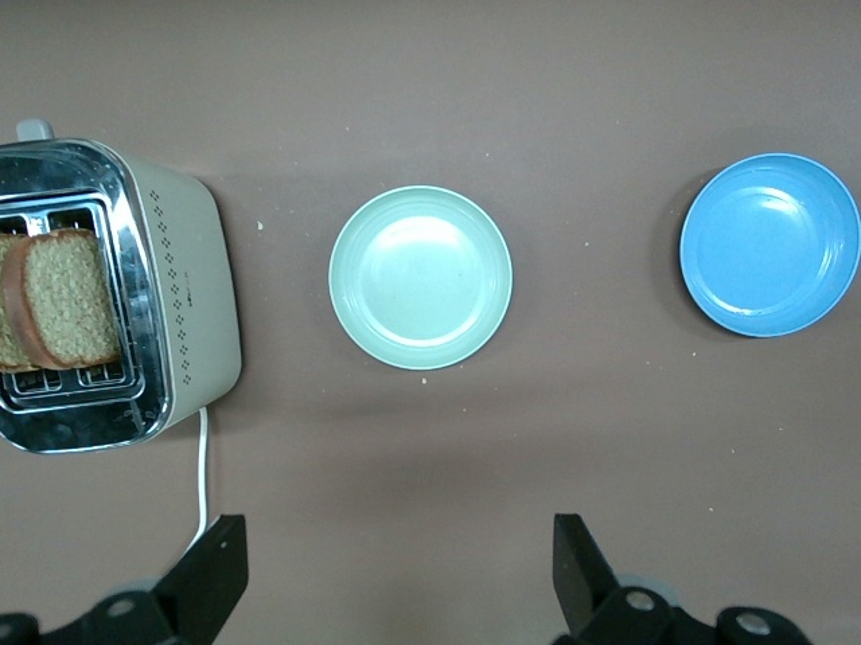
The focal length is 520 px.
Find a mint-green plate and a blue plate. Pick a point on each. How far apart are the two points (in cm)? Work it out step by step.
Mint-green plate: at (420, 268), depth ≈ 58.1 cm
Blue plate: at (770, 234), depth ≈ 57.6 cm
Gap across the image ≈ 39.2 cm
Depth gap = 58.1 − 57.6 = 0.5 cm
Distance = √(gap across the image² + depth gap²) = √(39.2² + 0.5²) = 39.2 cm
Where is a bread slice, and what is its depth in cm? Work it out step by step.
Pixel: (55, 285)
Edge pixels: (42, 236), (73, 367)
Size in pixels = √((73 − 42)² + (367 − 236)²) = 135 px
Real size ≈ 9.9 cm
Depth = focal length × real size ÷ size in pixels = 520 × 9.9 ÷ 135 = 38.1 cm
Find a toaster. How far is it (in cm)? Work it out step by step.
Pixel: (151, 215)
Edge pixels: (120, 155), (120, 445)
Size in pixels = 445 − 155 = 290 px
Real size ≈ 23.4 cm
Depth = focal length × real size ÷ size in pixels = 520 × 23.4 ÷ 290 = 42.0 cm
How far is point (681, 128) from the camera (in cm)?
56.9
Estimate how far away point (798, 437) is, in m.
0.610
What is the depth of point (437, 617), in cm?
63.8
